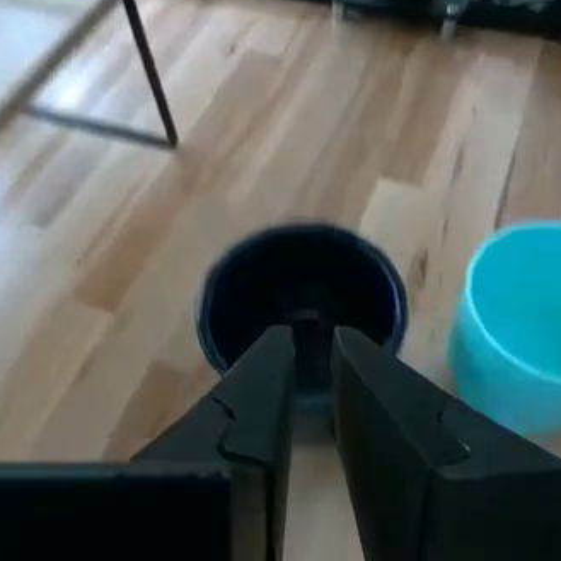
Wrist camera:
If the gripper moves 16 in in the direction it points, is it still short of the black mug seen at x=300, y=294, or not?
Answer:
no
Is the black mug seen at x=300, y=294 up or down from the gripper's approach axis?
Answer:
down
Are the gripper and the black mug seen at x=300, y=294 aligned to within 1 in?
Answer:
no
